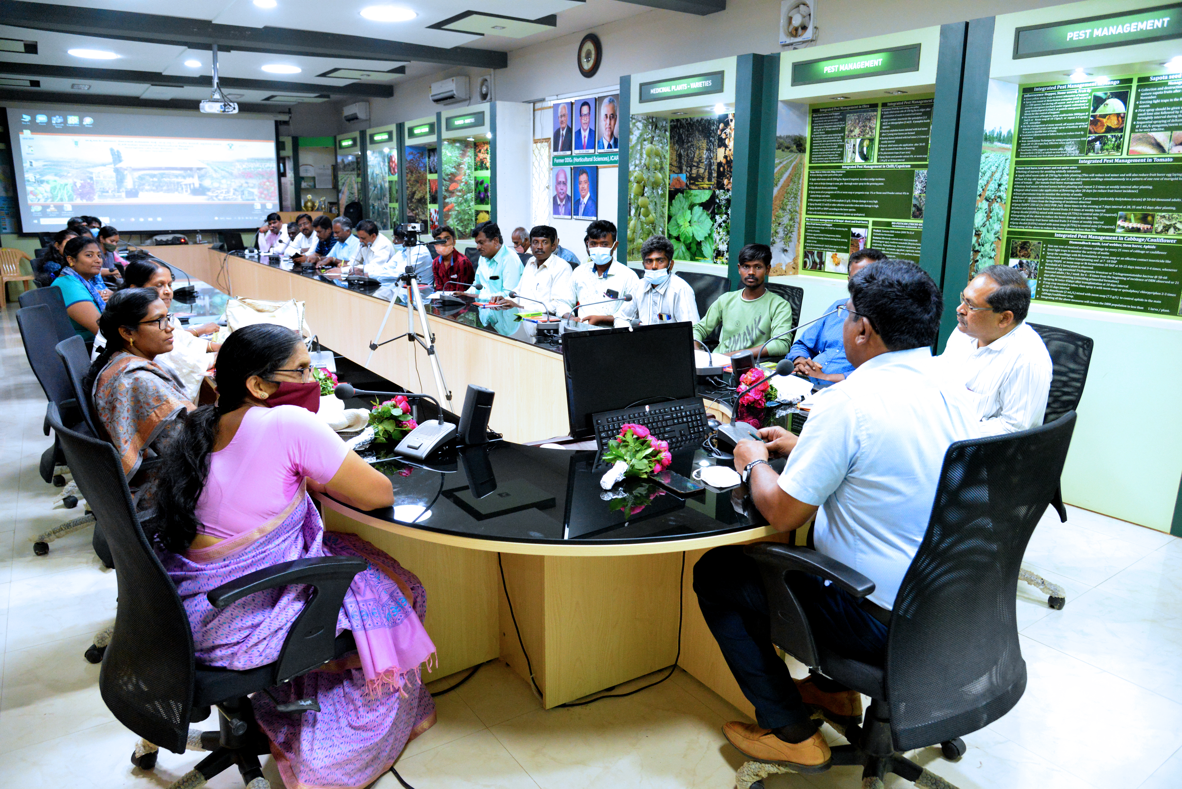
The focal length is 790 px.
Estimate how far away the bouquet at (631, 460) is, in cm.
228.0
